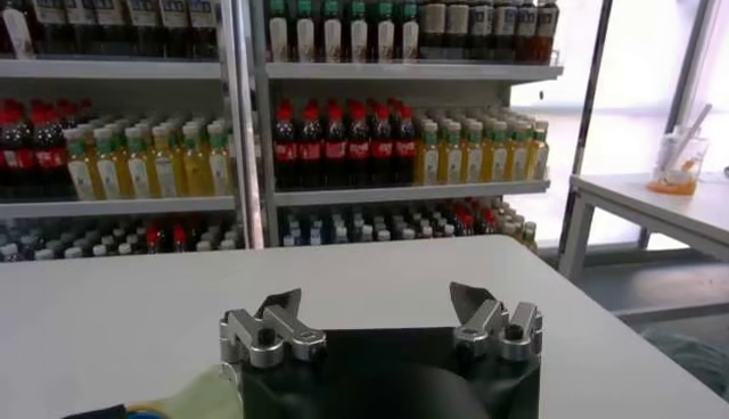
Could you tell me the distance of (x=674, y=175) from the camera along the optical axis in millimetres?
909

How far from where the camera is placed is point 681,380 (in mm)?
342

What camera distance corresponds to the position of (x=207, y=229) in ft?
3.979

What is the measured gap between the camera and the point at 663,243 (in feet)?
7.249

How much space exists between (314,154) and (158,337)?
77.3cm

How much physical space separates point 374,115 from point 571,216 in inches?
27.07

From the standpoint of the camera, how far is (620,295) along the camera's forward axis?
6.151 ft

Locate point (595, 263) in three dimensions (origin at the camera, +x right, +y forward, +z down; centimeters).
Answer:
(131.9, 215.6, 30.6)

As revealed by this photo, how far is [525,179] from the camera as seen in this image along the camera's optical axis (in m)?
1.217

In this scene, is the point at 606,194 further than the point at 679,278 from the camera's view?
No

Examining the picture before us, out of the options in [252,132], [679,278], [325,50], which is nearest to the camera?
[252,132]

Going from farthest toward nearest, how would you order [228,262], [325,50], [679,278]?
[679,278] > [325,50] > [228,262]

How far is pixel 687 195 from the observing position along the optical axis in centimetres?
90.7

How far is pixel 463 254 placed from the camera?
0.585 metres

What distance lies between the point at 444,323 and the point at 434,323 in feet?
0.038

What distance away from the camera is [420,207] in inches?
55.70

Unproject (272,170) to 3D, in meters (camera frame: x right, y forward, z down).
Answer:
(-0.274, 1.067, -0.117)

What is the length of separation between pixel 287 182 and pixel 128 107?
2.153 ft

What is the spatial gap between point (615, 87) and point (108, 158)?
216.3 centimetres

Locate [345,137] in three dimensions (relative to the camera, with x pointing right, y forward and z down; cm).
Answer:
(-6.8, 111.5, -22.0)

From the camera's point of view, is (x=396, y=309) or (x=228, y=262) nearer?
(x=396, y=309)

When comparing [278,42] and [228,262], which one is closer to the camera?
[228,262]

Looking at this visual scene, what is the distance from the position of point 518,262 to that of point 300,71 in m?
0.761
